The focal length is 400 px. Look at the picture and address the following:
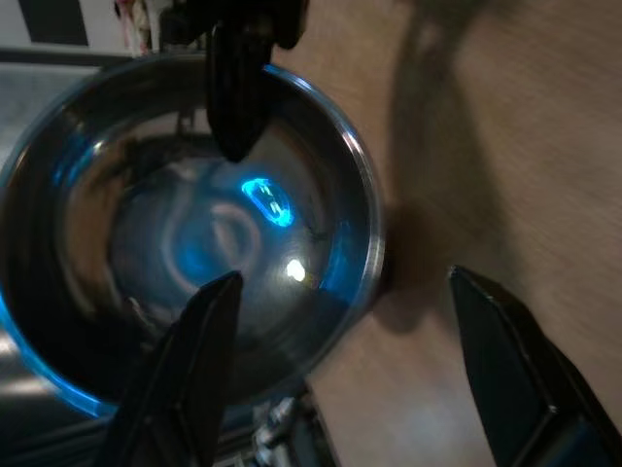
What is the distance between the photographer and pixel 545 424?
0.067 metres

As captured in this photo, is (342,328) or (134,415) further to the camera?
(342,328)

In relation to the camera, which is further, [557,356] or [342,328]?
[342,328]

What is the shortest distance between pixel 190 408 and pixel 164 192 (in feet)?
0.447

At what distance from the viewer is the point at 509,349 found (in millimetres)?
77

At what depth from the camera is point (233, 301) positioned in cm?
9.7

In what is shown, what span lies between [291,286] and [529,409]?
5.21 inches

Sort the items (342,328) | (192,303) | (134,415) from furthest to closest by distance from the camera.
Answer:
(342,328), (192,303), (134,415)

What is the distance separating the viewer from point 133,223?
0.186 meters

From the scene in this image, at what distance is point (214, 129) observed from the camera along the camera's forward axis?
0.192 meters

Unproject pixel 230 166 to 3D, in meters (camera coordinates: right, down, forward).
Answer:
(-0.041, -0.032, 0.193)

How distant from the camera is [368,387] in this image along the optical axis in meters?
0.271

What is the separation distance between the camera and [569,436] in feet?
0.217

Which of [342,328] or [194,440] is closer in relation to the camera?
[194,440]

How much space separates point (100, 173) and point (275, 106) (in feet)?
0.282

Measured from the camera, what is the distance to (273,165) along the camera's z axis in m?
0.207

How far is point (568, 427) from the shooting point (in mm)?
66

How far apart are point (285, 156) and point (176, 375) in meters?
0.151

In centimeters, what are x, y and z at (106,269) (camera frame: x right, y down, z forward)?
(-9.2, 1.7, 17.6)

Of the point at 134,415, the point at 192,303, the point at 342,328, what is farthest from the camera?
the point at 342,328

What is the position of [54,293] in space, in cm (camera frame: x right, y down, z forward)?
(-10.9, 2.5, 16.6)

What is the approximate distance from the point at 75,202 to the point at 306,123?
0.373 feet

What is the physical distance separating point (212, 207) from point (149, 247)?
3.4 centimetres
